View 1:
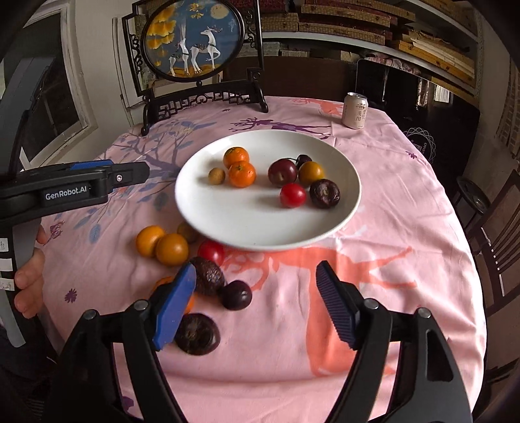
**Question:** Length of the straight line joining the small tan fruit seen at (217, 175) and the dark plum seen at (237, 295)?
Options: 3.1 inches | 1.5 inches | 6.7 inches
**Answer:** 6.7 inches

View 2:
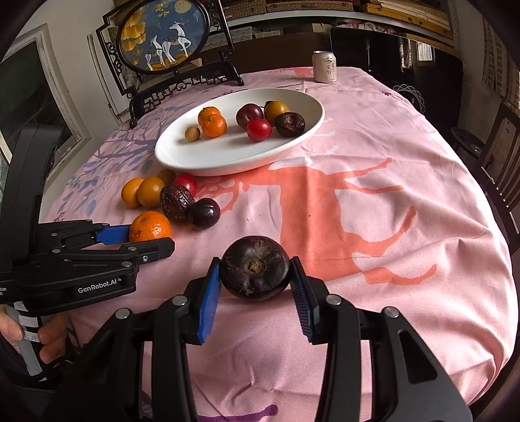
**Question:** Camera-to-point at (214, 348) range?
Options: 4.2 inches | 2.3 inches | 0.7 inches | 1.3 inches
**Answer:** 4.2 inches

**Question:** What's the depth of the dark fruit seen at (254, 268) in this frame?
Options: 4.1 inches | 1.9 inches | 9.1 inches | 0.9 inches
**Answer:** 4.1 inches

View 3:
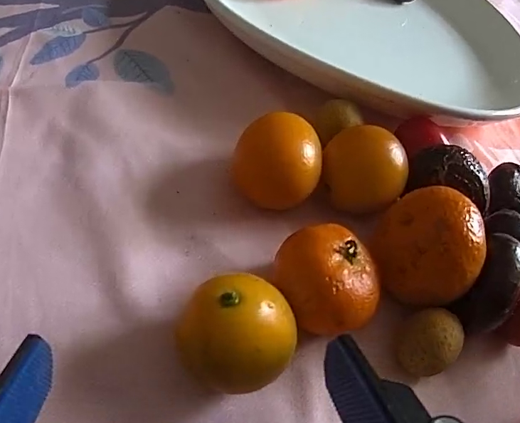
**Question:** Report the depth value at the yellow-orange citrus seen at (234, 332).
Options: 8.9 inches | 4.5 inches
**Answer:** 4.5 inches

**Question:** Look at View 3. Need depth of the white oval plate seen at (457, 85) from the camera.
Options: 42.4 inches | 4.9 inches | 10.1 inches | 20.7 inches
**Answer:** 10.1 inches

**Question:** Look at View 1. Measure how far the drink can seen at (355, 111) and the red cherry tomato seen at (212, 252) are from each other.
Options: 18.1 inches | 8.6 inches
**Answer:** 18.1 inches

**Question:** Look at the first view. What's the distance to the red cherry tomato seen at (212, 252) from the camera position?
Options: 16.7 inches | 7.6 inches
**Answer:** 7.6 inches

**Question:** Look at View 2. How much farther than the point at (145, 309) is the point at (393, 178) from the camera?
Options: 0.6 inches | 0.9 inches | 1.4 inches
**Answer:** 1.4 inches

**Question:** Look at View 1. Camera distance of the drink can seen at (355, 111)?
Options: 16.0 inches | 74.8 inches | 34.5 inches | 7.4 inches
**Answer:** 16.0 inches

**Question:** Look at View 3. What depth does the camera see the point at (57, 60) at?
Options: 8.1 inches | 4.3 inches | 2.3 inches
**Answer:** 8.1 inches

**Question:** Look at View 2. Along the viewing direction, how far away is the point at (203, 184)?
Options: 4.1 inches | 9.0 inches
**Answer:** 9.0 inches

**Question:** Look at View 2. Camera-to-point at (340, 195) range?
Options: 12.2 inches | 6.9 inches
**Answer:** 6.9 inches

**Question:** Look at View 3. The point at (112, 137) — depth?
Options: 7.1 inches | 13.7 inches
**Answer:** 7.1 inches

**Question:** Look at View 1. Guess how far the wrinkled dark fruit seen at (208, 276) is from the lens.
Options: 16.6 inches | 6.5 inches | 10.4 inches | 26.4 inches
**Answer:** 6.5 inches

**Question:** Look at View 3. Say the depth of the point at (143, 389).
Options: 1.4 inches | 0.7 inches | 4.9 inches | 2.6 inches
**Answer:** 4.9 inches

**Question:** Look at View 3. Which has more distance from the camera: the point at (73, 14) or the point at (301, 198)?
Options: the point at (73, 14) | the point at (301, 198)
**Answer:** the point at (73, 14)

